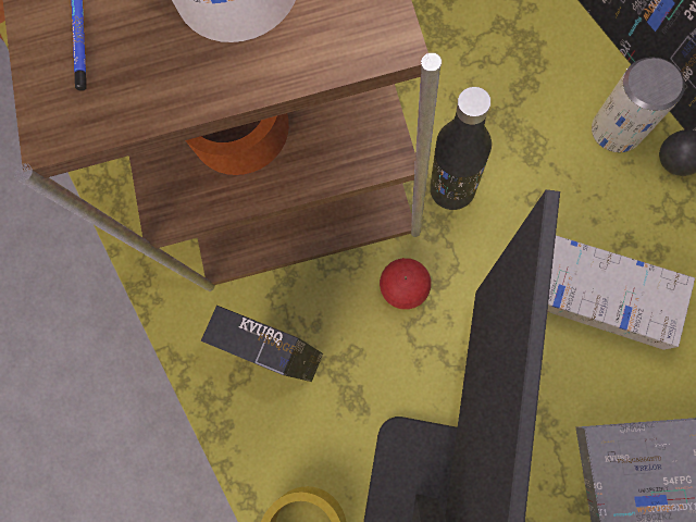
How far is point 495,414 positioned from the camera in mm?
377

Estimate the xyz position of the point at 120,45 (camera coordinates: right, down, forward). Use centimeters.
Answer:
(-15.7, -14.8, 40.6)

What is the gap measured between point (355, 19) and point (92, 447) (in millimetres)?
1453

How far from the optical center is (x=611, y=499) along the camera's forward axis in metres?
0.642

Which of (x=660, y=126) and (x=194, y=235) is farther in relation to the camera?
(x=660, y=126)

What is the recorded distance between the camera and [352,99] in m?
0.592

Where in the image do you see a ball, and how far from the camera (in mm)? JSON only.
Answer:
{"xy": [680, 152], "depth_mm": 710}

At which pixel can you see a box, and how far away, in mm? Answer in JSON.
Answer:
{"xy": [619, 294], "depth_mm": 687}

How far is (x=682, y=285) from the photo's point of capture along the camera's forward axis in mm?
683

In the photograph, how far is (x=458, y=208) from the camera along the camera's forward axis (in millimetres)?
764

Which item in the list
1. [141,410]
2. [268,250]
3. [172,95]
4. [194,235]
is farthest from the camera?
[141,410]

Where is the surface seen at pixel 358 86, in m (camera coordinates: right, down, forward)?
(0.007, -0.115, 0.390)

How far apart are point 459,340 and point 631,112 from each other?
33.1 centimetres

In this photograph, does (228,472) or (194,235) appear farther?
(228,472)

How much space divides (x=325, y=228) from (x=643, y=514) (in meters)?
0.485

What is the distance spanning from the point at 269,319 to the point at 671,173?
0.540 m

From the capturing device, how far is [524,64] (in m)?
0.809

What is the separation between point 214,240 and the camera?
77.2 centimetres

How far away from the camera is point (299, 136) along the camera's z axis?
0.588 metres

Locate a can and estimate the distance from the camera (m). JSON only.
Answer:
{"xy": [637, 103], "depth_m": 0.657}
